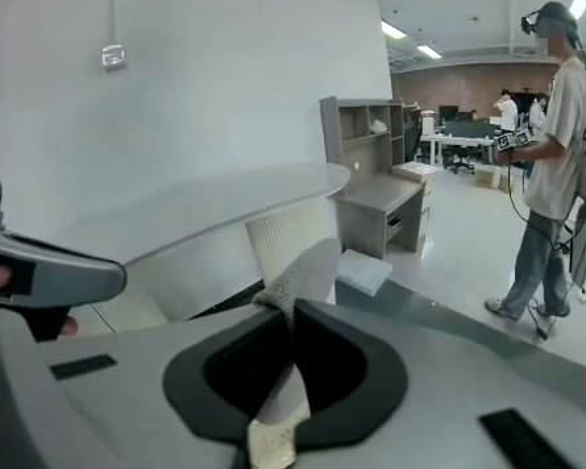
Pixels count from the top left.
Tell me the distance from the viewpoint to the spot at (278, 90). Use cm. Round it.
Roughly 87 cm.
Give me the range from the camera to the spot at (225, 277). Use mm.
Roughly 1084 mm.
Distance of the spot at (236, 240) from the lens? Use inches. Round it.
Roughly 41 in.
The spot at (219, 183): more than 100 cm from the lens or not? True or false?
False.
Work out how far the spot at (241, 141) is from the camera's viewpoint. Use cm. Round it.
Roughly 87 cm.
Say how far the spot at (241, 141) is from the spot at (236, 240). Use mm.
Roughly 510 mm.
